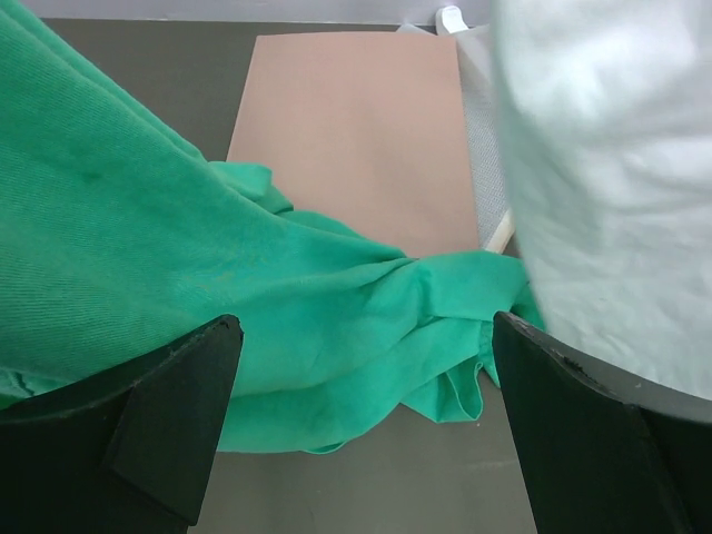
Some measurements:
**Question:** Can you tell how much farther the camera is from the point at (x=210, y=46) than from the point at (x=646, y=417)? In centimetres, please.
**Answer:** About 43.8 cm.

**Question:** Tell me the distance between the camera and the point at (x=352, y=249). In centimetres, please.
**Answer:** It's 28.8 cm away.

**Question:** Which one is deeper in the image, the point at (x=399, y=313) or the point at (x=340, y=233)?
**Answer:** The point at (x=340, y=233).

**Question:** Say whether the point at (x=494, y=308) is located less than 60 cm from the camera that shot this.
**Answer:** yep

